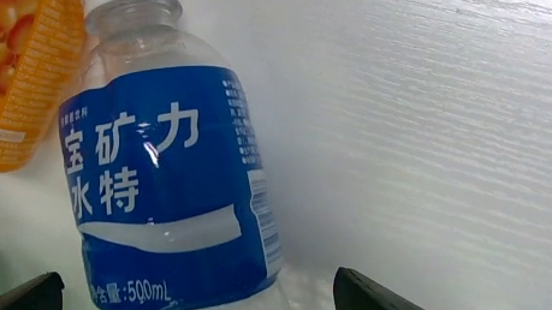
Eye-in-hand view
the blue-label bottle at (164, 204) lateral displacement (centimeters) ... left by 0.8
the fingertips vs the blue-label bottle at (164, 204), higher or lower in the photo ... lower
